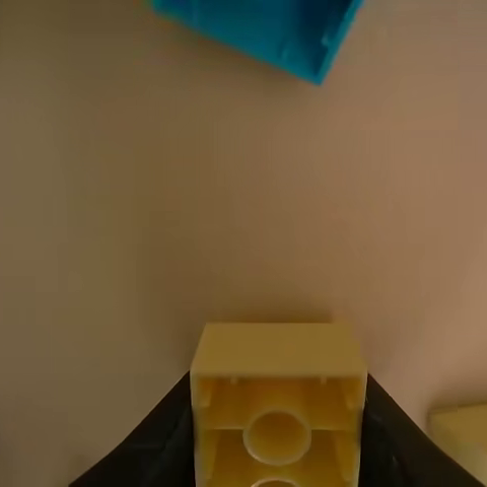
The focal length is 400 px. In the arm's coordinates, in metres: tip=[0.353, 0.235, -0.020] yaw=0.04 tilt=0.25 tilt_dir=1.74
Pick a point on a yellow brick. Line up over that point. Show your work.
Yellow brick: at (278, 350)
Where the gripper would land: (273, 391)
Gap right in the image ≈ 0.002 m
Gap up in the image ≈ 0.017 m
Image right, in the arm's axes = (cos(yaw), sin(yaw)) = (cos(0.04), sin(0.04)) = (0.999, 0.040)
Image up, in the arm's axes = (-sin(yaw), cos(yaw)) = (-0.040, 0.999)
Move = gap right × image right + gap up × image up = 0.002 × (0.999, 0.040) + 0.017 × (-0.040, 0.999) = (0.001, 0.017) m
New position = tip + move = (0.353, 0.235) + (0.001, 0.017) = (0.354, 0.252) m
Length of the move = √(0.001² + 0.017²) = 0.017 m
Lined up already (within 0.02 m)? 0.017 < 0.02, so yes
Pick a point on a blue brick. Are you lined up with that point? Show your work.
Blue brick: at (268, 30)
Where the gripper would land: (273, 391)
Gap right in the image ≈ 0.000 m
Gap up in the image ≈ 0.075 m
Image right, in the arm's axes = (cos(yaw), sin(yaw)) = (cos(0.04), sin(0.04)) = (0.999, 0.040)
Image up, in the arm's axes = (-sin(yaw), cos(yaw)) = (-0.040, 0.999)
Move = gap right × image right + gap up × image up = 0.000 × (0.999, 0.040) + 0.075 × (-0.040, 0.999) = (-0.003, 0.075) m
New position = tip + move = (0.353, 0.235) + (-0.003, 0.075) = (0.350, 0.310) m
Length of the move = √((-0.003)² + 0.075²) = 0.075 m
Lined up (within 0.02 m)? 0.075 ≥ 0.02, so no
